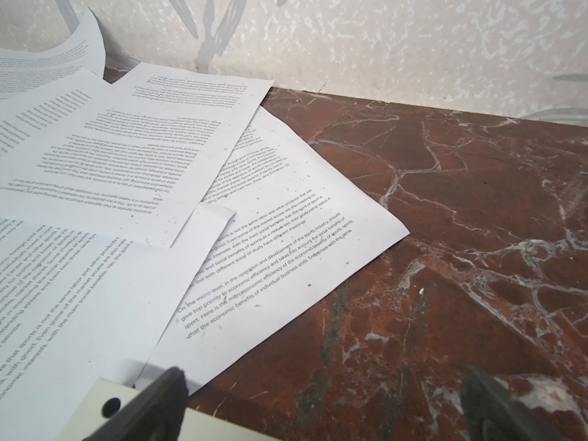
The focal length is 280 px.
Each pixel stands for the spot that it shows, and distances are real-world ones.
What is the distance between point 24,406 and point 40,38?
571 mm

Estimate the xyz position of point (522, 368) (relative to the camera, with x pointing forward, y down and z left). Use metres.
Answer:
(0.156, 0.084, -0.139)

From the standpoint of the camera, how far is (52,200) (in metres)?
0.261

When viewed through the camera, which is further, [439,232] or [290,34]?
[290,34]

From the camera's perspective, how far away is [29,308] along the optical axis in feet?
0.641

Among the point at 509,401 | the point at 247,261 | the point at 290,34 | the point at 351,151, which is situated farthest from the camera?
the point at 290,34

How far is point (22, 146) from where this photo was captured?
0.317 m

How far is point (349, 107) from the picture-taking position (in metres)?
0.366

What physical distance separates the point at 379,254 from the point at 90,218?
237 millimetres

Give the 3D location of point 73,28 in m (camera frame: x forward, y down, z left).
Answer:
(0.474, -0.281, 0.339)

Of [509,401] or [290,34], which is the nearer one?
[509,401]

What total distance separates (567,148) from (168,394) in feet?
1.442

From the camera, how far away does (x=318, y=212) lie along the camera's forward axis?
244 mm

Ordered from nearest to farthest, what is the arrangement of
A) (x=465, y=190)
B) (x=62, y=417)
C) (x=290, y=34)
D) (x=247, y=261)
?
(x=62, y=417), (x=247, y=261), (x=465, y=190), (x=290, y=34)

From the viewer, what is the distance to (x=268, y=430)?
0.146m

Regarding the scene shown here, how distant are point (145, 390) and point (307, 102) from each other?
1.170 feet

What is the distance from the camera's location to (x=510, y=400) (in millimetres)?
70

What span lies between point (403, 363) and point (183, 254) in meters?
0.168

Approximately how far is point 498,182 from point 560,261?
92 millimetres

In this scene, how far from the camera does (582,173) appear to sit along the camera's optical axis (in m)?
0.271

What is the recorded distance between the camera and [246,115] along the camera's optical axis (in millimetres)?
352

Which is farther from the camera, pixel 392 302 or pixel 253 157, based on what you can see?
pixel 253 157

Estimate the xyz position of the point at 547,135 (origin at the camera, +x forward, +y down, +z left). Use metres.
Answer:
(0.319, -0.099, -0.316)
